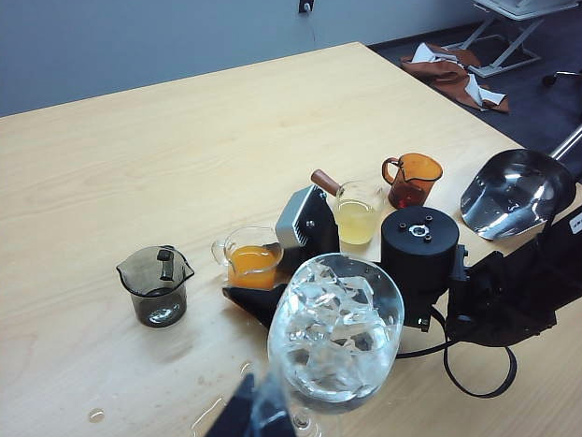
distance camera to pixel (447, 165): 0.67 metres.
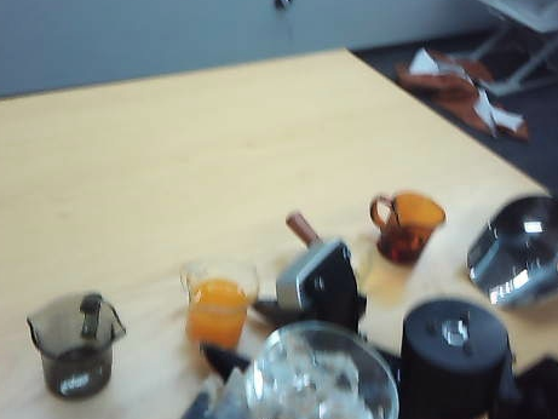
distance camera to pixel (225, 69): 0.86 metres.
